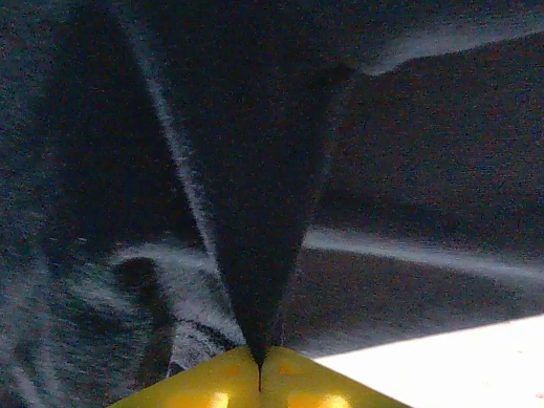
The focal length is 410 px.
In this picture, how far from the camera is point 202,99?
Approximately 9.9 cm

How far apart, point to point, are the soft black t-shirt at 245,178 and point 429,82?
Approximately 5.3 cm

Which is farther away in this picture, point 117,370 or the soft black t-shirt at 245,178?
Point 117,370

please estimate depth for point 500,344
Approximately 14.4 cm

Can you tell me whether point 85,114 or point 310,343 is closer to the camera?
Point 85,114

What distance separates point 429,82 from the camera?
Approximately 10.6 cm

Let me check the distance from point 117,370 to point 202,99.
Approximately 9.2 cm

How far into the scene is point 295,55, counting from the camera?
Approximately 9.9 cm

